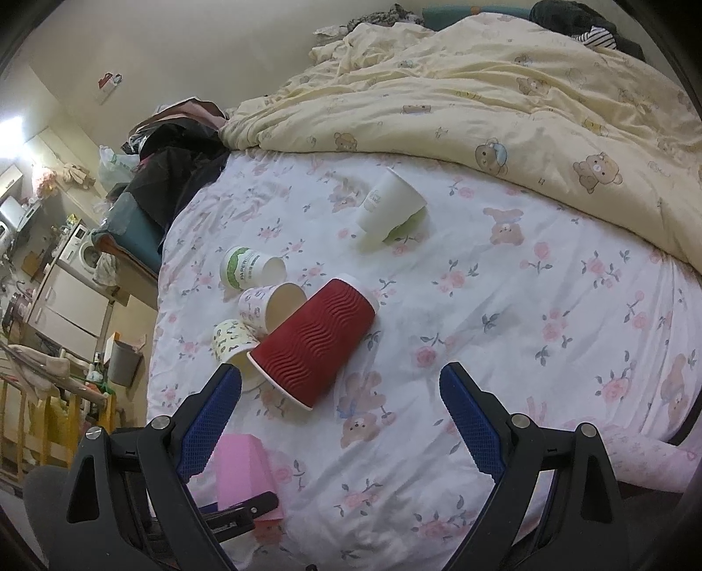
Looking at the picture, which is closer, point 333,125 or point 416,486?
point 416,486

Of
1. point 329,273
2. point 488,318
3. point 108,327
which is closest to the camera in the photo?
point 488,318

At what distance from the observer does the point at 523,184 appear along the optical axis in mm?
276

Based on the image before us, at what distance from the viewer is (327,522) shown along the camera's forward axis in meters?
0.184

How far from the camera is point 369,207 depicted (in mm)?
323

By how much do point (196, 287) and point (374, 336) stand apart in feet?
1.220

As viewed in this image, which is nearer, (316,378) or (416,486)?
(416,486)

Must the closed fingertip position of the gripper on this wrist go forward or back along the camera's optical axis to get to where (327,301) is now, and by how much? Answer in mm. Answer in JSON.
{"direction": "forward", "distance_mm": 134}

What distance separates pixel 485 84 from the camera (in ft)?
1.177

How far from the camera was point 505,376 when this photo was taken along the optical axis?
202 mm

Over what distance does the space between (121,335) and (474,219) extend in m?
2.355

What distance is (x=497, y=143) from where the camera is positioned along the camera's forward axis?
276 millimetres

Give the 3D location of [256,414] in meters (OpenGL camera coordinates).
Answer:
(-0.102, -0.149, -0.295)

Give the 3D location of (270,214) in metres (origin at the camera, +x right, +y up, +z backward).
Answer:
(-0.139, 0.153, -0.508)

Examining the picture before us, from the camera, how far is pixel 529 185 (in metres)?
0.267

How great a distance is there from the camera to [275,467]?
0.805 feet

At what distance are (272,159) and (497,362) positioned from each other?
2.263 ft

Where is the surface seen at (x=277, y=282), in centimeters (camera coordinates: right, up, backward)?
(-8.8, 1.4, -37.8)

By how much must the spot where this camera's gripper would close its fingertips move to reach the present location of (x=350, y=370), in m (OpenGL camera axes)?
(0.010, -0.046, -0.146)

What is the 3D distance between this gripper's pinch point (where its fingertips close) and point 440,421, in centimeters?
13.9

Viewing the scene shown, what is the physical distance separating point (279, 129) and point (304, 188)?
23.6 cm

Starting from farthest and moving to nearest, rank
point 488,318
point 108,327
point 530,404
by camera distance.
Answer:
point 108,327 → point 488,318 → point 530,404

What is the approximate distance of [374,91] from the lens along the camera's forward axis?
0.469 metres

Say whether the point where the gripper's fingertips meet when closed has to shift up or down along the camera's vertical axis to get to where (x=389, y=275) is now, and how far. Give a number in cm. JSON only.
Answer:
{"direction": "up", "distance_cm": 5.7}

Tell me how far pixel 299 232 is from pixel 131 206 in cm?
52.8

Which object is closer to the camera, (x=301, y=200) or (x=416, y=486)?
(x=416, y=486)

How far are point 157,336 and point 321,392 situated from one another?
379 mm
